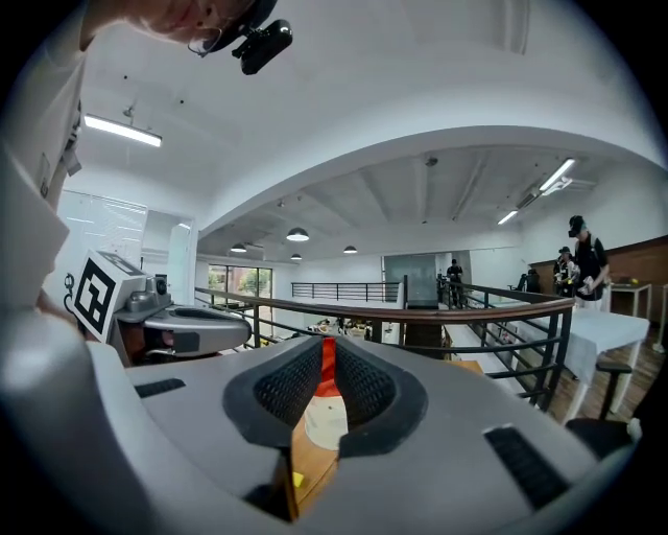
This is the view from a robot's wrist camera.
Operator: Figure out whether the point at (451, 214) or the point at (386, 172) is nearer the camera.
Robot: the point at (386, 172)
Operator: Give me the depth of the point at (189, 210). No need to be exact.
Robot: roughly 2.5 m
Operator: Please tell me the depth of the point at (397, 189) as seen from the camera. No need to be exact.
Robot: roughly 4.0 m
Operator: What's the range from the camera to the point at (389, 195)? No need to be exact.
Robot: roughly 4.4 m
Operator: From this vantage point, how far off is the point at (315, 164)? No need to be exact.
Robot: roughly 1.3 m
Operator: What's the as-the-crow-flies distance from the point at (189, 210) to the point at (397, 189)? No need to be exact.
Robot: roughly 5.1 m
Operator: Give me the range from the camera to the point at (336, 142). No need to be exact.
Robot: roughly 1.2 m
